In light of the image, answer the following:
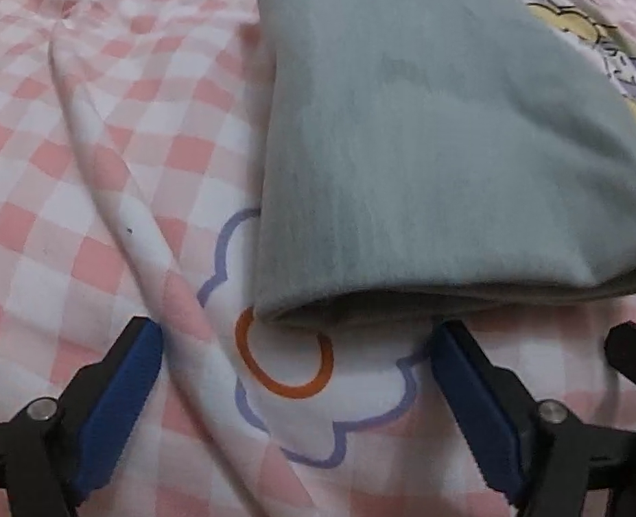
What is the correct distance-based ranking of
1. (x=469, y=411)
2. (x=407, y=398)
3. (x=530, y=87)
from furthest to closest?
(x=530, y=87), (x=407, y=398), (x=469, y=411)

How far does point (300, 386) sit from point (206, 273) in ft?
0.14

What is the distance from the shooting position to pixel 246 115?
0.16 metres

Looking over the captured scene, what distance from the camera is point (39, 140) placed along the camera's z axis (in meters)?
0.14

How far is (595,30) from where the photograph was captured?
25.9cm

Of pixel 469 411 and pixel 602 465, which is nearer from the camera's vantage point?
pixel 602 465

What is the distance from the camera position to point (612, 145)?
12.0cm

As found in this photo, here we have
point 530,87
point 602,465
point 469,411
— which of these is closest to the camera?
point 602,465

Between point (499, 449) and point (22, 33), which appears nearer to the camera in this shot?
point (499, 449)

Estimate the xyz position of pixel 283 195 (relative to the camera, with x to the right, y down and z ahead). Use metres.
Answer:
(-0.010, -0.017, 0.114)

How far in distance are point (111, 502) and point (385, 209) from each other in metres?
0.12

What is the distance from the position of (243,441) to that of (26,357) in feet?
0.23

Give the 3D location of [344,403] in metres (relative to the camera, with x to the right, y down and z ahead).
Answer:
(0.008, 0.041, 0.113)

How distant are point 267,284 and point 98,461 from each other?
6.1 centimetres

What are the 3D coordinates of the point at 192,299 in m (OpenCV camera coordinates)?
(-0.036, 0.012, 0.116)

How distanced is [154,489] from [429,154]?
5.09 inches

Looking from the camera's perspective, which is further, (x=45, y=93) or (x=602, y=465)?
(x=45, y=93)

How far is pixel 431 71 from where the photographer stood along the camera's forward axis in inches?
5.61

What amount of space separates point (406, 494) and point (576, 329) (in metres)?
0.09

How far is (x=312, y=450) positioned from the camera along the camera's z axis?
108 mm

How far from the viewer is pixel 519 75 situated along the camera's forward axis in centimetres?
14.5

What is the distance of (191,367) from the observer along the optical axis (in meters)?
0.11

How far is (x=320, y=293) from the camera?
9.9 centimetres
